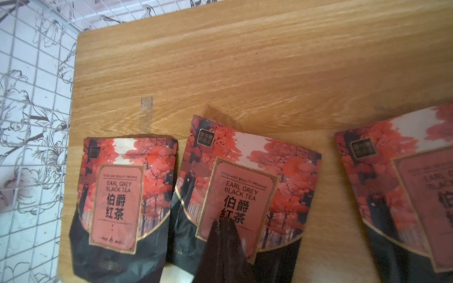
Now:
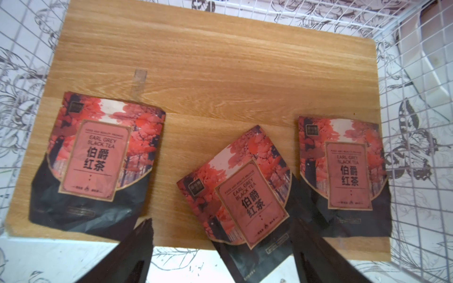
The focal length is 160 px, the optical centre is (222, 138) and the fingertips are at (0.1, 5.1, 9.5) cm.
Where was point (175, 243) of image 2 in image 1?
out of view
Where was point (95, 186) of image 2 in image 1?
[117, 237]
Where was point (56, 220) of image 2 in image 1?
[90, 273]
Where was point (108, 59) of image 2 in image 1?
[115, 94]
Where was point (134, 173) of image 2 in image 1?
[153, 218]
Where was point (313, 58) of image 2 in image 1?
[372, 12]
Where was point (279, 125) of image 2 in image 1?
[329, 128]
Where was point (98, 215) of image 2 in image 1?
[123, 269]
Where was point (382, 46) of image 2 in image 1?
out of view
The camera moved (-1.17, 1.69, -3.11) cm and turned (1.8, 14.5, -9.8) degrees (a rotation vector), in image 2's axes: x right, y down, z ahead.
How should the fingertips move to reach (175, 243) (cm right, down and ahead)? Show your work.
Match in image 1: out of view, so can't triangulate
Depth ≈ 11.7 cm
Right of the camera ≈ -3.4 cm
Down from the camera ≈ 7.2 cm
Offset = (right, down, depth) - fingertips = (-3.4, 7.2, 11.7) - (0.1, 5.1, 9.5) = (-3.5, 2.1, 2.2) cm
Would closing now pinch that exact spot? no
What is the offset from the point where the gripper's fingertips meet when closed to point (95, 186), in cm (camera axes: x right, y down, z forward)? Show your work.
Match in image 1: (117, 237)
Lens distortion: small
Without the rotation = (117, 237) rotated by (-1.8, -14.5, 9.8) degrees = (19, 243)
Parallax in x = 19 - 95 = -76 px
Pixels from centre = 19 - 222 = -203 px
Depth = (focal length × move right - pixels from centre × move ahead) / parallax = (160 × (-1.17) - (-203) × (-3.11)) / (-76) = (-187.2 - 631.33) / (-76) = -818.53 / (-76) = 10.8 cm
Right of the camera ≈ -8.6 cm
Down from the camera ≈ 3.0 cm
Offset = (right, down, depth) - fingertips = (-8.6, 3.0, 10.8) - (0.1, 5.1, 9.5) = (-8.7, -2.1, 1.3) cm
Would closing now pinch that exact spot? no
